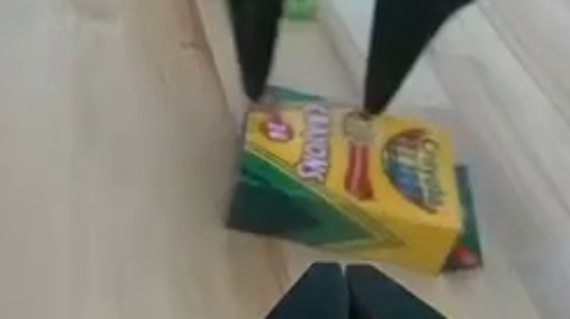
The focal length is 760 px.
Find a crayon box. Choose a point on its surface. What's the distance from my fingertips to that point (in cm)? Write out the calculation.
Where the fingertips would meet: at (354, 291), depth: about 10.9 cm
Crayon box: at (345, 171), depth: about 31.8 cm
Ahead = object depth - fingertip depth = 31.8 - 10.9 = 20.9 cm
Right of the fingertips: about 1.6 cm
Down from the fingertips: about -1.5 cm
Total distance = sqrt(ahead^2 + right^2 + down^2) = sqrt(20.9^2 + 1.6^2 + (-1.5)^2) = 21.0 cm
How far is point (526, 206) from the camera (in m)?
0.38
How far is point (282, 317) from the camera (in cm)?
8.4
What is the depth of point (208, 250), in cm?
30.9
